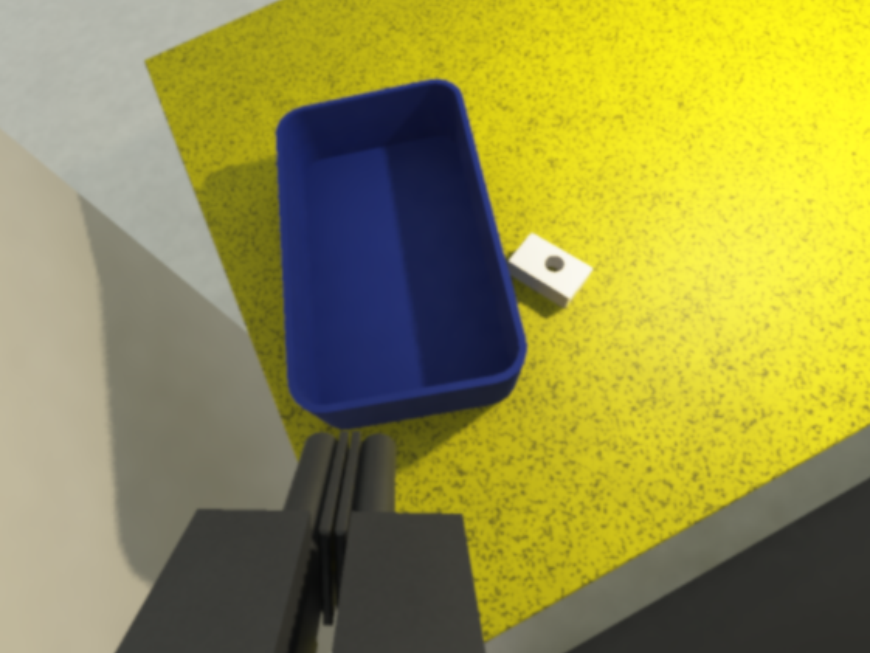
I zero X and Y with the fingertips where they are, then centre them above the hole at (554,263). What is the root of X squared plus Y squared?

9.4 in

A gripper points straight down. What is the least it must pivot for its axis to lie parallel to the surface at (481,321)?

90°

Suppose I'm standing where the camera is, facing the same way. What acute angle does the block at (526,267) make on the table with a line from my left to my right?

38°

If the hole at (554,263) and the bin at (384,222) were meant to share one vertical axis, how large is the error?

6.1 in

